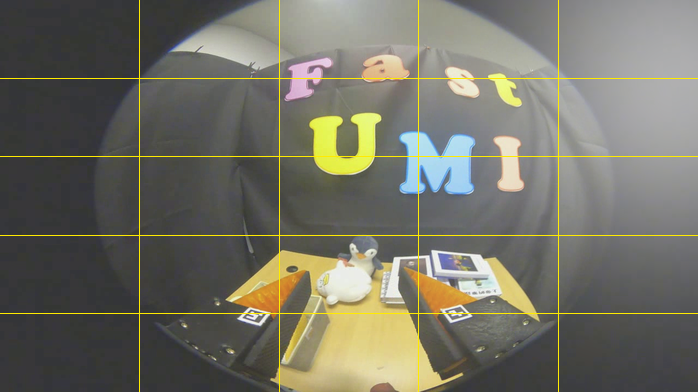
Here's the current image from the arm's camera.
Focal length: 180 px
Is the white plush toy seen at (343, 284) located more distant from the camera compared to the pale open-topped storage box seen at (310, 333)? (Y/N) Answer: Y
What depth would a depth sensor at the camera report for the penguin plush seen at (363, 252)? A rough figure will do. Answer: ~0.60 meters
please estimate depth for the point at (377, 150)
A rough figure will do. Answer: ~0.75 meters
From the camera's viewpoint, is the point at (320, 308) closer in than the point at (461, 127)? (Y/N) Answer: Y
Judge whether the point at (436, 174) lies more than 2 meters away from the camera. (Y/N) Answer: N
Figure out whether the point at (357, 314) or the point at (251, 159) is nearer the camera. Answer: the point at (357, 314)
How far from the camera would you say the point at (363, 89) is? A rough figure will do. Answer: ~0.68 meters
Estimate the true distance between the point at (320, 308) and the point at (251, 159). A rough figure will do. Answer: ~0.92 meters
